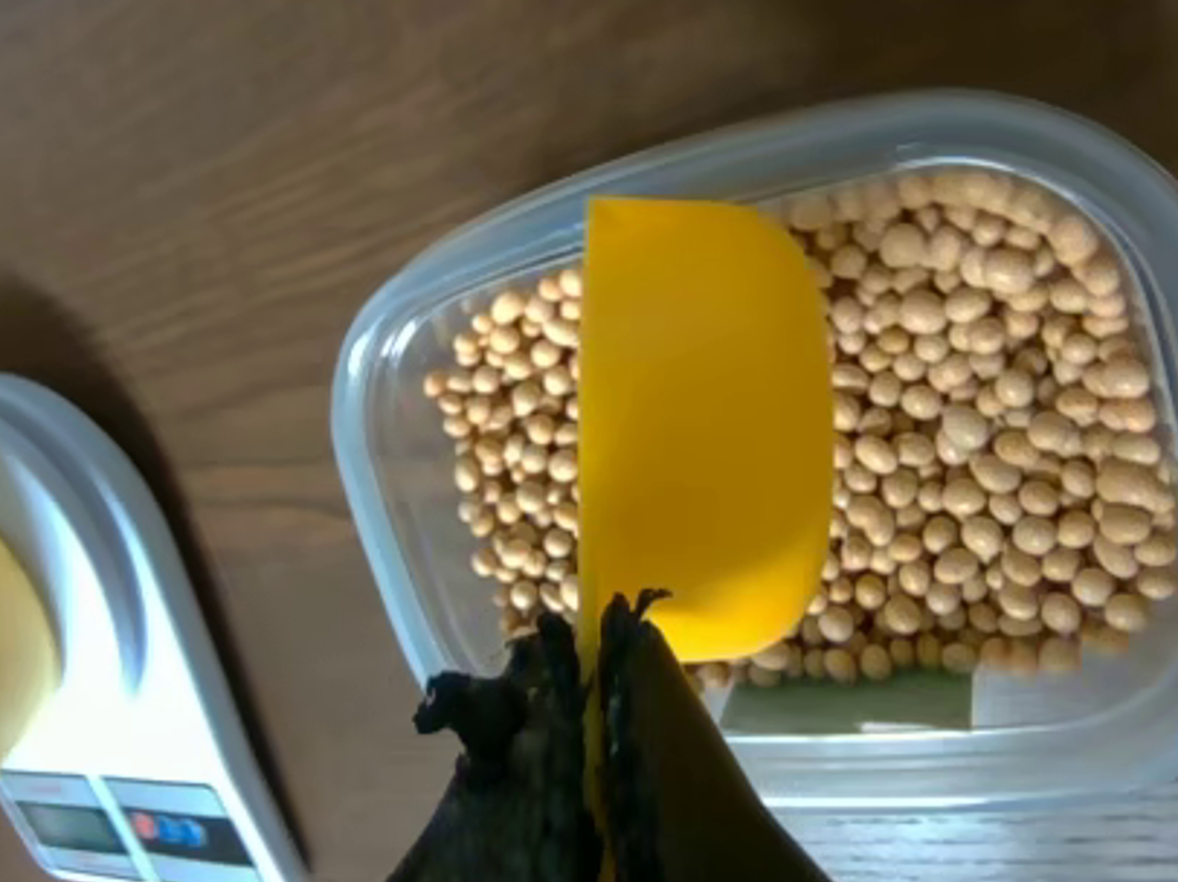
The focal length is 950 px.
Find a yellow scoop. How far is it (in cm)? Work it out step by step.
Pixel: (703, 355)
Edges: (703, 658), (709, 203)
Apparent span = √((709 - 703)² + (658 - 203)²) = 455 px
Actual span ≈ 5.9 cm
Distance from the camera = focal length × actual span / apparent span = 950 × 5.9 / 455 = 12.3 cm
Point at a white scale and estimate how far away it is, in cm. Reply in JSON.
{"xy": [129, 784], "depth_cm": 35.8}
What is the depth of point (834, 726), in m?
0.176
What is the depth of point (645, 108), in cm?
22.6
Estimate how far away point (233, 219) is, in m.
0.291
